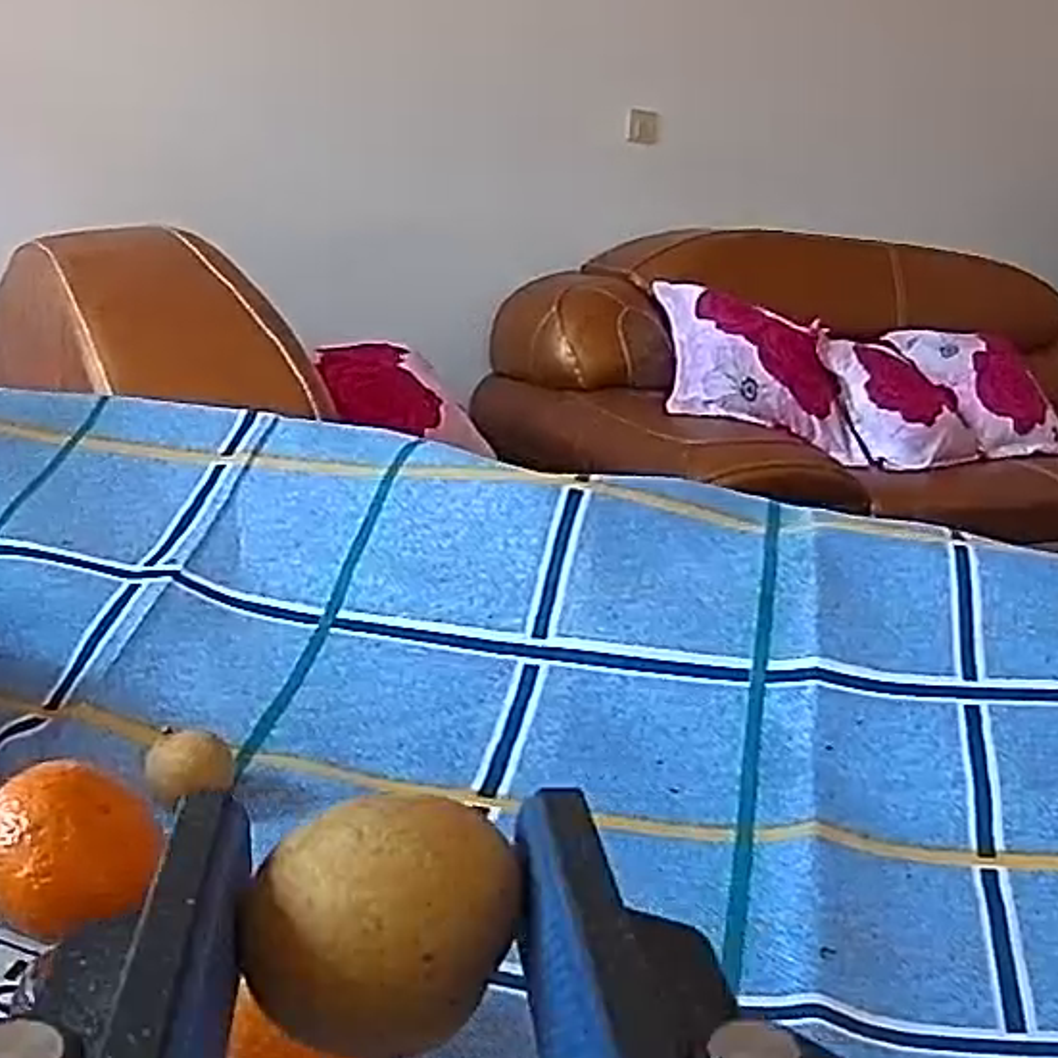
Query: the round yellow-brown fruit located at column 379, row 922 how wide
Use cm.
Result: 2.4 centimeters.
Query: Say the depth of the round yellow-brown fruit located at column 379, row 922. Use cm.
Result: 10.2 centimeters.
